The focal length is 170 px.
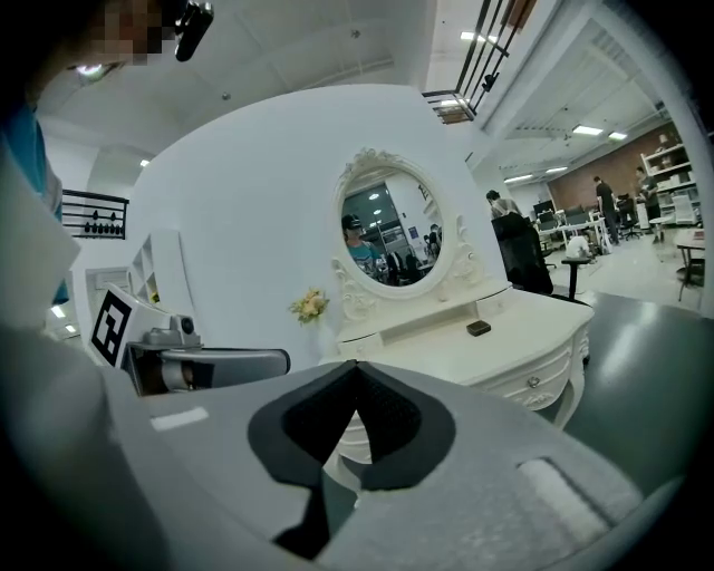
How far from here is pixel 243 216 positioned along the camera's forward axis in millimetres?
838

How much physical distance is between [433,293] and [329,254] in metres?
0.50

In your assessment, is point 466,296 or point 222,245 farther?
point 222,245

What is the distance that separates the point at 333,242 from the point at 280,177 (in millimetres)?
482

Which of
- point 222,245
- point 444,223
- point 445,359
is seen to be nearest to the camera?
point 445,359

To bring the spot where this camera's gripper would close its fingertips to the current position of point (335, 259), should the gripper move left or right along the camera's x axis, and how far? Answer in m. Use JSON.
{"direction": "left", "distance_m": 0.088}

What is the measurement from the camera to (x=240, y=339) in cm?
91.4

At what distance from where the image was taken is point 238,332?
912 mm

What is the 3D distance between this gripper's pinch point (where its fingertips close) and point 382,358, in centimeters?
51.8

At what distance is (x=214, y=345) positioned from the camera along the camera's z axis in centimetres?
97.3

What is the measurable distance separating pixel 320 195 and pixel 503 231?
140.4 cm

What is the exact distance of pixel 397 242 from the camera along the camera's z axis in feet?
2.42

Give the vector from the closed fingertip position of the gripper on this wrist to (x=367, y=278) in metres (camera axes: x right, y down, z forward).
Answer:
(0.054, -0.065, 0.621)

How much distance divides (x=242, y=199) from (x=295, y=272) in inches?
22.82

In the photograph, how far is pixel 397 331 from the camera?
0.69 meters

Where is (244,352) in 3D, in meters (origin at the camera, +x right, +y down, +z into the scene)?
(-0.090, 0.058, 0.116)

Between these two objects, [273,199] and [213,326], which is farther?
[213,326]

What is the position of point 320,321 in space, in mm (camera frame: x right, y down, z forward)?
(-158, 180, 721)

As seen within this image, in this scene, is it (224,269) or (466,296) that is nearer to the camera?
(466,296)

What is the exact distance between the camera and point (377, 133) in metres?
0.66

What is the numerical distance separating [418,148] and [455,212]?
0.35 m

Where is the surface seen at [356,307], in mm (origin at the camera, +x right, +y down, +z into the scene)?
(-2, 116, 736)

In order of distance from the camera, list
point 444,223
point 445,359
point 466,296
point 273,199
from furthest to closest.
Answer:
point 273,199
point 444,223
point 466,296
point 445,359

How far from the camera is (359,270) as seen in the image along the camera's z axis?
0.73 m

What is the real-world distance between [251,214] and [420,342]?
1.05m

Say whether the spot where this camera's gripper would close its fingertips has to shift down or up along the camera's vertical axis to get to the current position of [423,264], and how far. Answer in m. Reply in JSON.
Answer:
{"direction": "up", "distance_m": 0.125}

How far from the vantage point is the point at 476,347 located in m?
0.41
